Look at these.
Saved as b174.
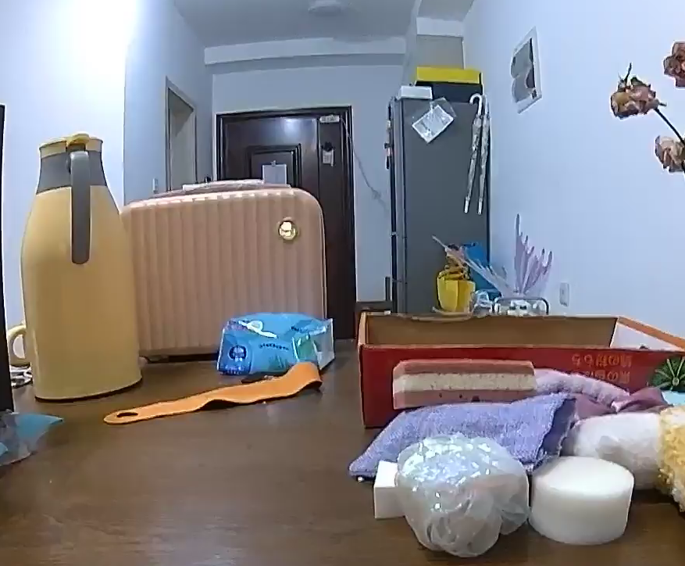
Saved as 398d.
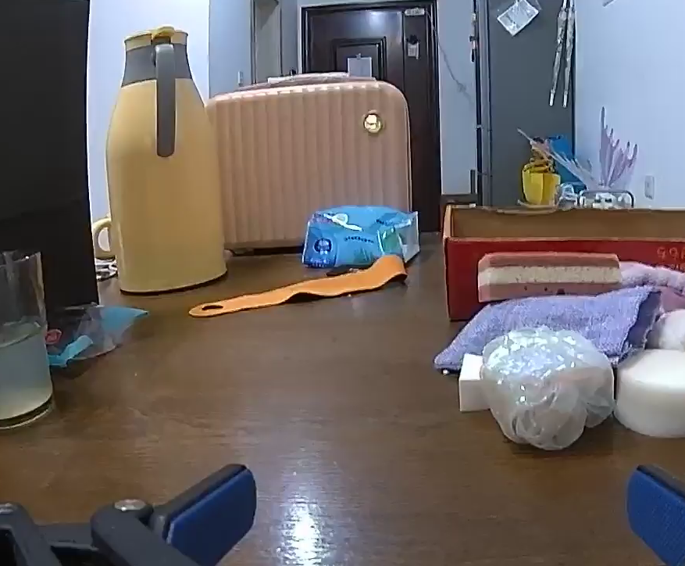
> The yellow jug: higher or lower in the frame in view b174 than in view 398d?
lower
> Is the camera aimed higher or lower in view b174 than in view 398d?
higher
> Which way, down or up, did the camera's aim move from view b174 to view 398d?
down
